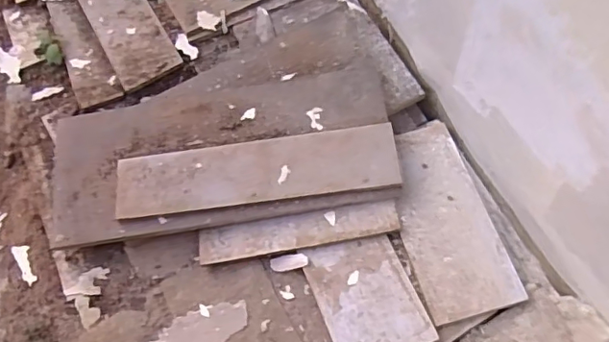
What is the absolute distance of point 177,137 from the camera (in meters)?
0.581

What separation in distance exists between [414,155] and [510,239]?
0.124 m

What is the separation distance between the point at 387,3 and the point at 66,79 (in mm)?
398

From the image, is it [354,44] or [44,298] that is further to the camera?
[354,44]

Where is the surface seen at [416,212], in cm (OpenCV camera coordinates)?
(10.8, 4.0, 53.8)

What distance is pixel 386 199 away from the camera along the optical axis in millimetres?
535

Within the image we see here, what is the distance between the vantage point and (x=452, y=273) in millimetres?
506

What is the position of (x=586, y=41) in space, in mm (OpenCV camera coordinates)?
(186, -85, 369)

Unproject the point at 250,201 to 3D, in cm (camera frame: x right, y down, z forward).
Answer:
(-5.3, 2.9, 53.5)

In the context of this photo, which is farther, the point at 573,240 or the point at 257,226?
the point at 257,226

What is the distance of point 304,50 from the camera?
622mm

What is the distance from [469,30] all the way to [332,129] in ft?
0.528

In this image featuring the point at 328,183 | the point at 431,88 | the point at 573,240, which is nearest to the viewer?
the point at 573,240

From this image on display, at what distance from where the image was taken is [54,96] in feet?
2.187

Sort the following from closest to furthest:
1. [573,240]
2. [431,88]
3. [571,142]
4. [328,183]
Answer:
[571,142] < [573,240] < [328,183] < [431,88]

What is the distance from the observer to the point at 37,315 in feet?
1.813

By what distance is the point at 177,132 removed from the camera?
583 millimetres

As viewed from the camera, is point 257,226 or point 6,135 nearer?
point 257,226

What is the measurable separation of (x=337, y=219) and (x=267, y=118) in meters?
0.130

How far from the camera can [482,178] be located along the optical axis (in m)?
0.570

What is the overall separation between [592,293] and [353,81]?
0.981ft

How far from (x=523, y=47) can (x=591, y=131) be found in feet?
0.275

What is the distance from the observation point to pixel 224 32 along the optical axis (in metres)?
0.666
